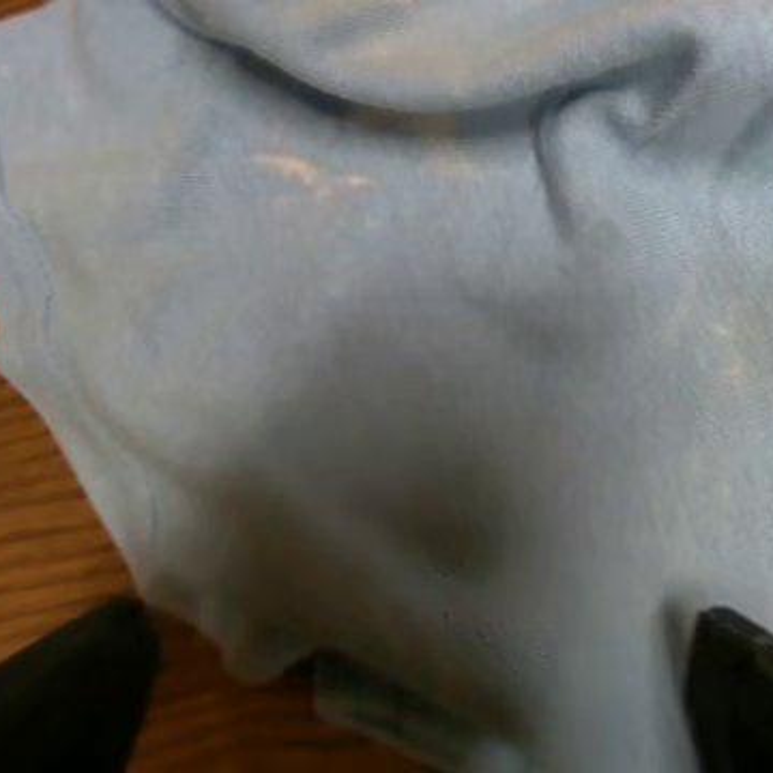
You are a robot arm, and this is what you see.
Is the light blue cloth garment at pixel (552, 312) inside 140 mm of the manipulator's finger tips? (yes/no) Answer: Yes
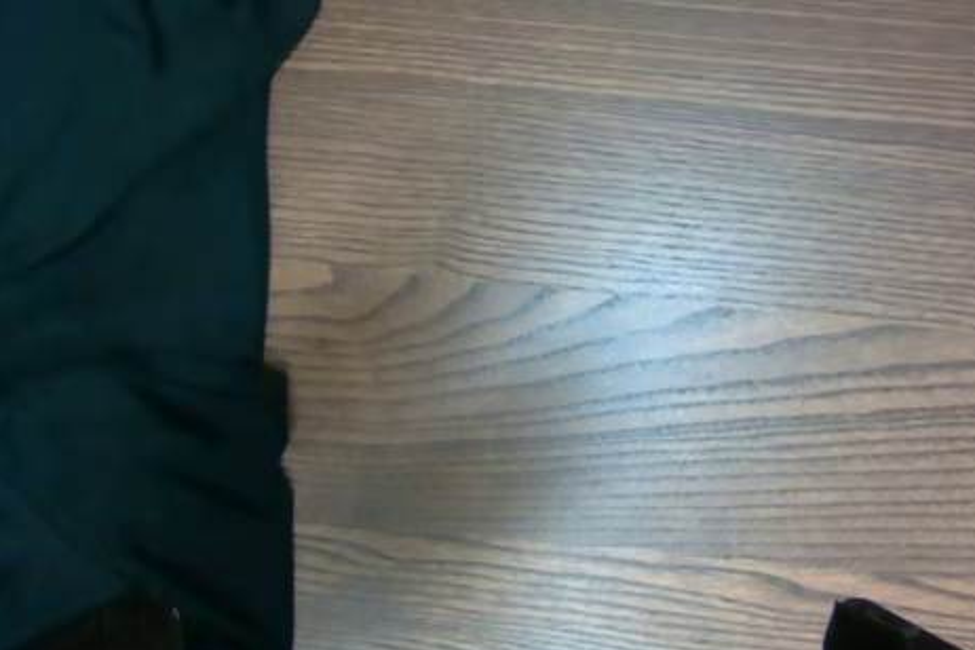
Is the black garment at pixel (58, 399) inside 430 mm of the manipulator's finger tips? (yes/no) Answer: Yes
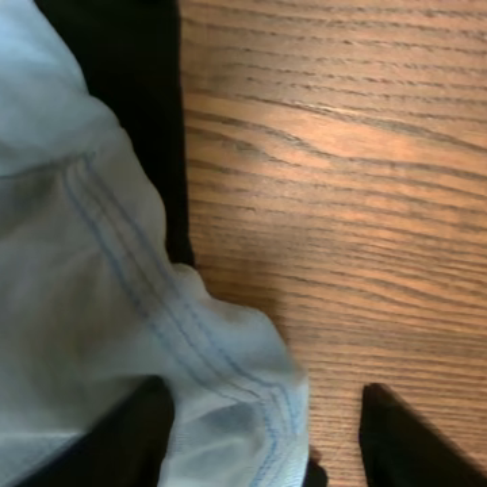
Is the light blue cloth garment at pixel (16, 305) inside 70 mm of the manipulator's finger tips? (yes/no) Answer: No
